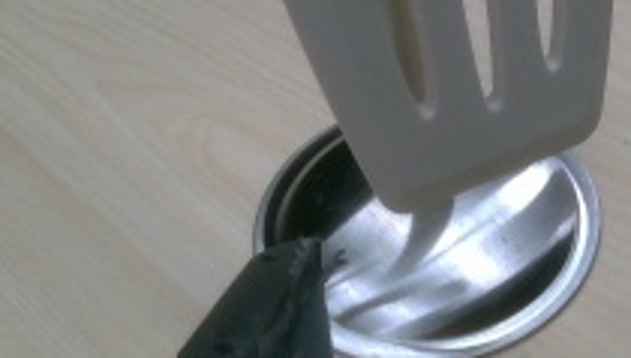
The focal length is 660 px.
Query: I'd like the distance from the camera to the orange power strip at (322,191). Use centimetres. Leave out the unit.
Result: Orange power strip not visible.
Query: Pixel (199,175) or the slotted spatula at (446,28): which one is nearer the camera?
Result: slotted spatula at (446,28)
